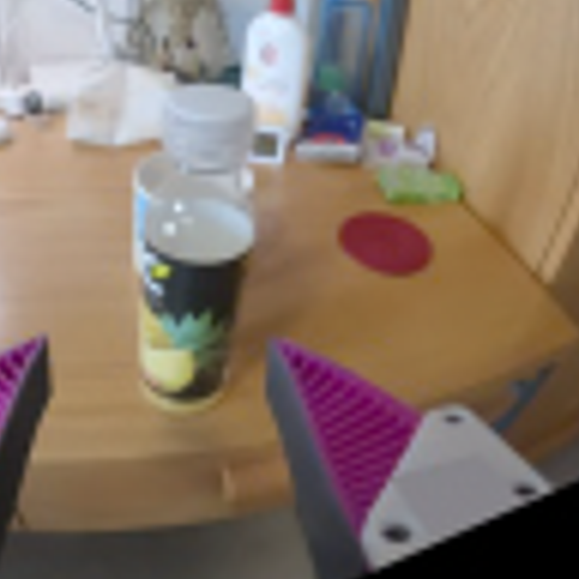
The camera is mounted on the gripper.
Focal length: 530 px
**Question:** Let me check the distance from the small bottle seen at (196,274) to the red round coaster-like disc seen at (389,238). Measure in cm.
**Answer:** 28.6 centimeters

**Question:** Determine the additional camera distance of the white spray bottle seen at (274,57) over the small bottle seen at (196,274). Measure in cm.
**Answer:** 29.1 centimeters

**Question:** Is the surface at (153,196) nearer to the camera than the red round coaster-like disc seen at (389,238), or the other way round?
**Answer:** the surface at (153,196)

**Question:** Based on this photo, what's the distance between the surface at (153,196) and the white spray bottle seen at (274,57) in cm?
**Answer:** 37.3 centimeters

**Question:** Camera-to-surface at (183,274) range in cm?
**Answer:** 24.1 centimeters

